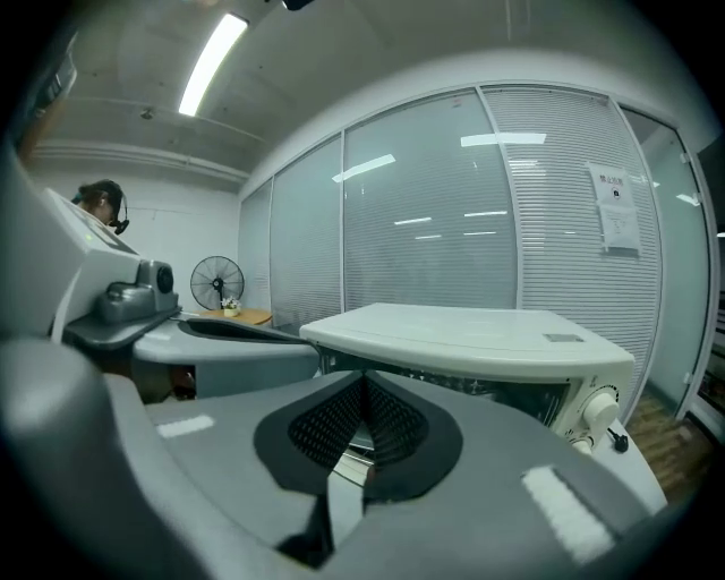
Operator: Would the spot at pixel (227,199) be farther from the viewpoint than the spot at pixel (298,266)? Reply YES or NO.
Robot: YES.
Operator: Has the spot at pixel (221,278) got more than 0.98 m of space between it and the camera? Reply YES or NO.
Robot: YES.
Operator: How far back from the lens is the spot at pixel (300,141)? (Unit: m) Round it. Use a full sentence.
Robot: The distance between the lens and the spot at pixel (300,141) is 1.4 m.
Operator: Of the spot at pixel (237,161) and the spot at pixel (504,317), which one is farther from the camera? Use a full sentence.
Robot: Of the spot at pixel (504,317) and the spot at pixel (237,161), the one farther from the camera is the spot at pixel (237,161).
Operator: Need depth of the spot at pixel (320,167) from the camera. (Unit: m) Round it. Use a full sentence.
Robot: Along the camera's viewing axis, the spot at pixel (320,167) is 1.3 m out.
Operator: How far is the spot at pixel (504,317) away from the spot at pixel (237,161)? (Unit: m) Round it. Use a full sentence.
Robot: The estimated distance from the spot at pixel (237,161) to the spot at pixel (504,317) is 3.5 m.
